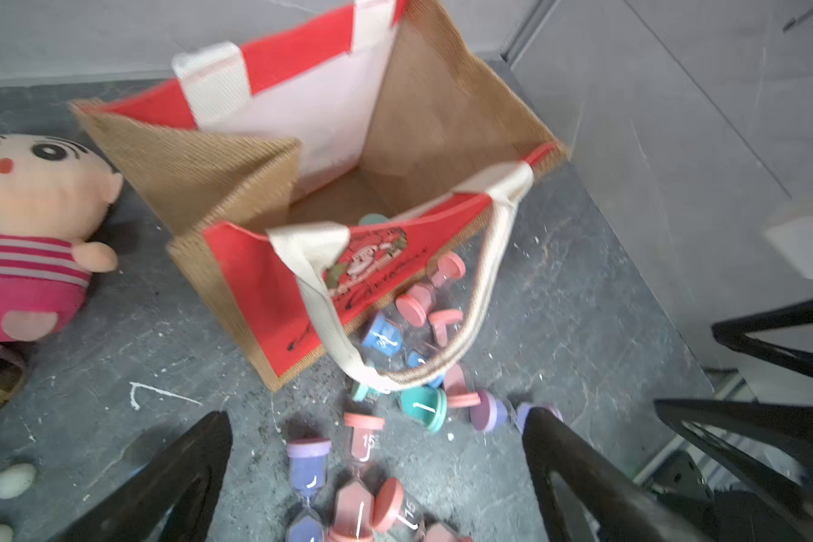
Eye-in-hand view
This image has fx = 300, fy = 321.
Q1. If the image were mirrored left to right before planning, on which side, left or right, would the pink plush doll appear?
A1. Right.

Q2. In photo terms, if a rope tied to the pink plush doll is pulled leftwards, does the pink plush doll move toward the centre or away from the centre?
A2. Away from the centre.

